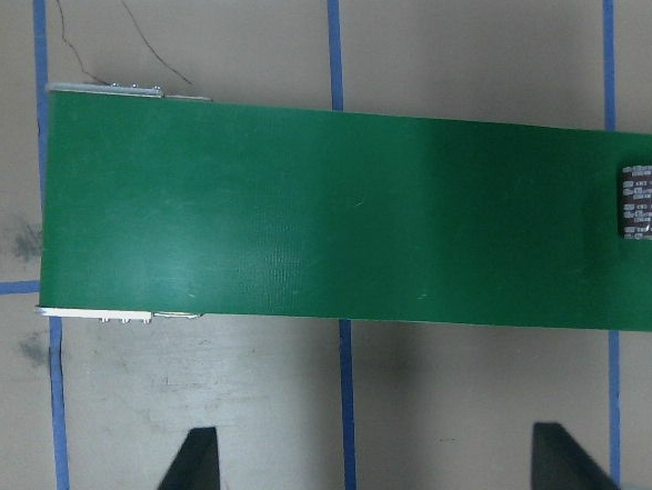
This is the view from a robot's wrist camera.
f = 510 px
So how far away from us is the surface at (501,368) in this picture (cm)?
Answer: 45.1
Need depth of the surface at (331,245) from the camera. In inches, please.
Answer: 14.7
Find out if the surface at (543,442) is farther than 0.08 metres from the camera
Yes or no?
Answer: yes
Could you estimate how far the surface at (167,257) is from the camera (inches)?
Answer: 14.4
